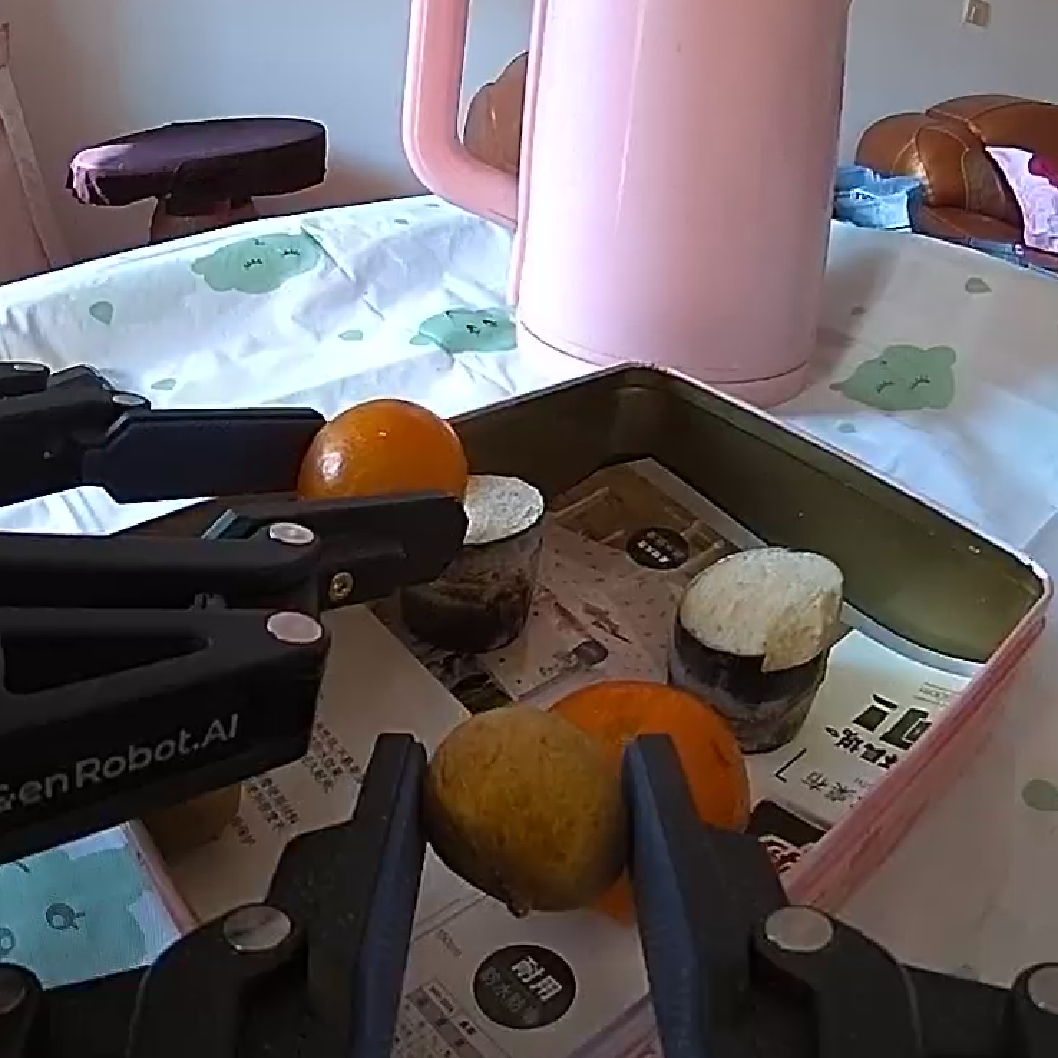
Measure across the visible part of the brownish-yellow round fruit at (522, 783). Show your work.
True size ≈ 2.7 cm
Opposite edges: (518, 705), (530, 910)
Apparent size = √((530 - 518)² + (910 - 705)²) = 205 px
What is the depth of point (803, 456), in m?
0.24
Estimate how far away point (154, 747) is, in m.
0.09
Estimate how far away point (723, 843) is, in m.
0.09
